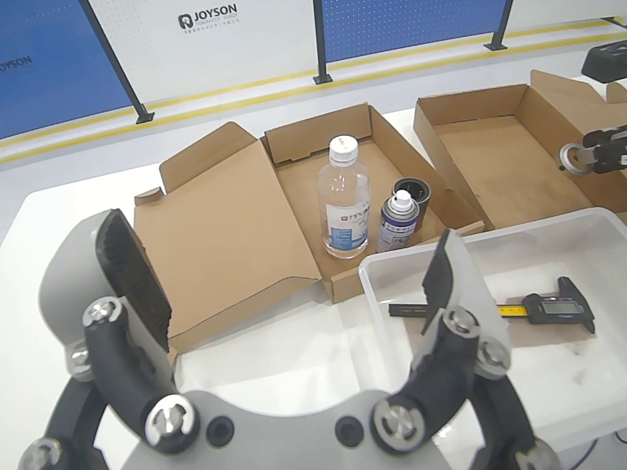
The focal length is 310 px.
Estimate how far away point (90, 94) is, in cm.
231.9
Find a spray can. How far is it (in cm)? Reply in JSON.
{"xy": [399, 222], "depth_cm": 36.6}
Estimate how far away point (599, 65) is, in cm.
30.7
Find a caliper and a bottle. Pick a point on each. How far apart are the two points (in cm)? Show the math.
Caliper: pixel (554, 307), depth ≈ 34.5 cm
Bottle: pixel (344, 209), depth ≈ 37.0 cm
Offset across the image ≈ 27.1 cm
Depth offset = 37.0 − 34.5 = 2.5 cm
Distance = √(offset across the image² + depth offset²) = √(27.1² + 2.5²) = 27.2 cm
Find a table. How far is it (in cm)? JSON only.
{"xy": [8, 279], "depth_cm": 51.8}
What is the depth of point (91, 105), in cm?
237.6
